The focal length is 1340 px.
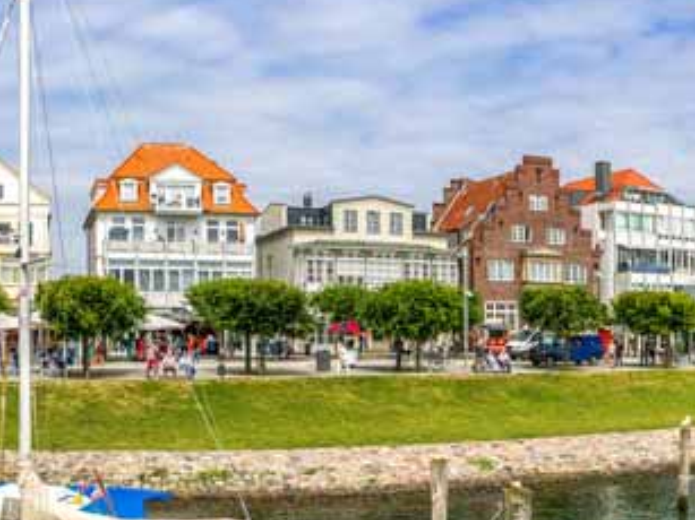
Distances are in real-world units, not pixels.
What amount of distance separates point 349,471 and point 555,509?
10.0m

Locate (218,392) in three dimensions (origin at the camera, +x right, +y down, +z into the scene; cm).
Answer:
(-604, 672, 7159)

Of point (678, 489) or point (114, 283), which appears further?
point (114, 283)

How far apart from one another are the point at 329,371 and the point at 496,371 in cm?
965

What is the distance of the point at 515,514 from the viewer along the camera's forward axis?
33.4 m

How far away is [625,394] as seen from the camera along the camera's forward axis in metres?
76.4

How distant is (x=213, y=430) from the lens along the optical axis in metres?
62.9

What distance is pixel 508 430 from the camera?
217 feet

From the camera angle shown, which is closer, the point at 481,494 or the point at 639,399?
the point at 481,494

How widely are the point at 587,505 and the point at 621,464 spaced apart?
1034 centimetres

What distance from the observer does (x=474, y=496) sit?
5413 cm

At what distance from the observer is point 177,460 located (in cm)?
5917

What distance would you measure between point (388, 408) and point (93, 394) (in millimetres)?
13958

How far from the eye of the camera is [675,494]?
54200 mm

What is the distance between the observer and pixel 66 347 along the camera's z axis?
85817 millimetres

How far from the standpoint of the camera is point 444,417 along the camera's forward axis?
69064 mm

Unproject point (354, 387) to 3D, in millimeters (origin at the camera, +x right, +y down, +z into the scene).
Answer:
(629, 6868, 73838)

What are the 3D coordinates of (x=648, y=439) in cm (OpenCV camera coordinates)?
(1482, 905, 6540)

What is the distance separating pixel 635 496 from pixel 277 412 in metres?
20.7

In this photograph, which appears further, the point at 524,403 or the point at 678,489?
the point at 524,403

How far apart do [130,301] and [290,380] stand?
11.7m
